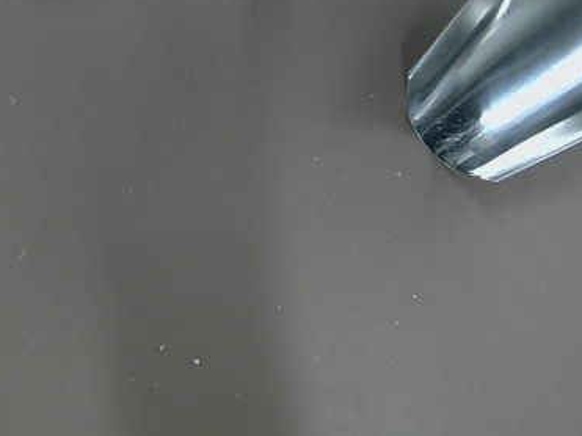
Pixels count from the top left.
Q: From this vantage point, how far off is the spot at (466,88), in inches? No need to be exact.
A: About 14 inches.
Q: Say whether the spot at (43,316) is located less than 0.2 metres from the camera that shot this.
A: No.
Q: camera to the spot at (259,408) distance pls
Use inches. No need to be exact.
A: About 15 inches.
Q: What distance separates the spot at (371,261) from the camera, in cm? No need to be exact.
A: About 38 centimetres.
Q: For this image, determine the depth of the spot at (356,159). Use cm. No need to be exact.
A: About 38 centimetres.
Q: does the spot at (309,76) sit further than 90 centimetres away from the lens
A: No.
